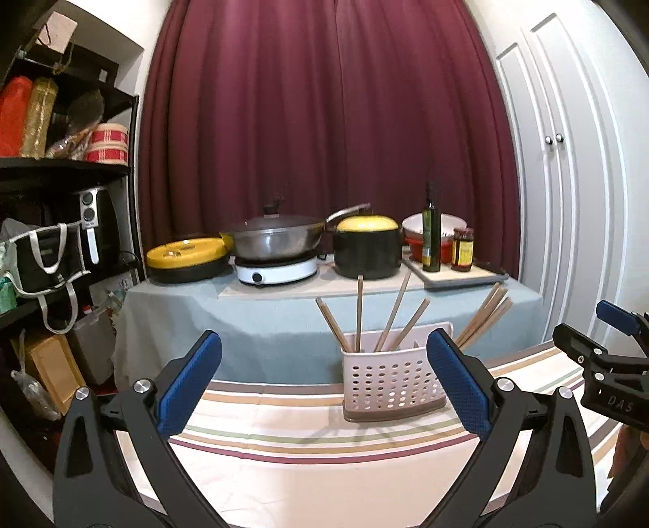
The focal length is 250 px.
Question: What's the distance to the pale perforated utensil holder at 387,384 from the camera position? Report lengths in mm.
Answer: 336mm

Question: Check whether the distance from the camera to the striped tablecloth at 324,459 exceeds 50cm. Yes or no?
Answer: No

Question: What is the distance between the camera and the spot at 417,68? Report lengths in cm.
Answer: 82.7cm

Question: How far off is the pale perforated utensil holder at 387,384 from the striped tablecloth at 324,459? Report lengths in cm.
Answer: 15.0cm

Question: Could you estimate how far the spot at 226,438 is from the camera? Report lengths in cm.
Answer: 31.5cm

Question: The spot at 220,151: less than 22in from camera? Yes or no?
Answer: No

